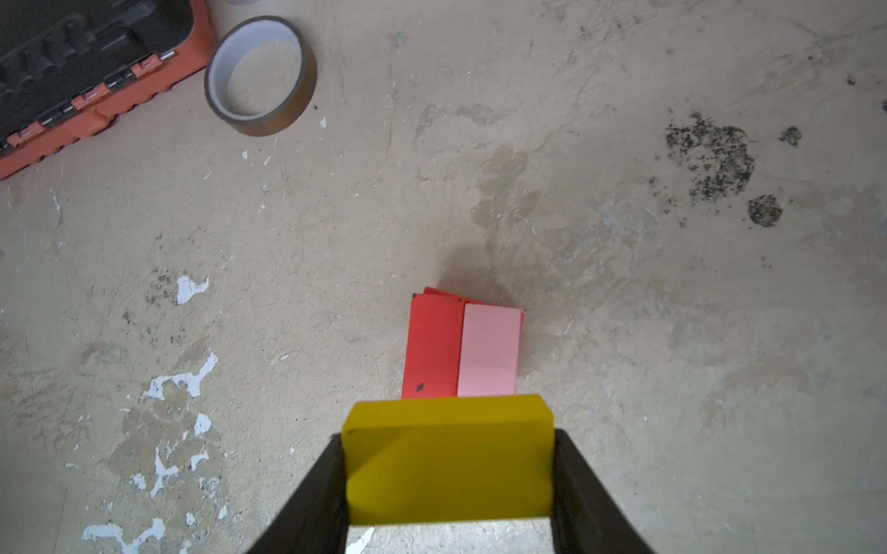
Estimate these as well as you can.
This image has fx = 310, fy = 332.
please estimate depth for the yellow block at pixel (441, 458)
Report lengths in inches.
3.0
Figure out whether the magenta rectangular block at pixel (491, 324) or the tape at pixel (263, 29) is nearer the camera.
magenta rectangular block
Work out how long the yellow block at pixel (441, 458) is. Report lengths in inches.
2.0
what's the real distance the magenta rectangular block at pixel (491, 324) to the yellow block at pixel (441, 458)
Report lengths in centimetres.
9.3
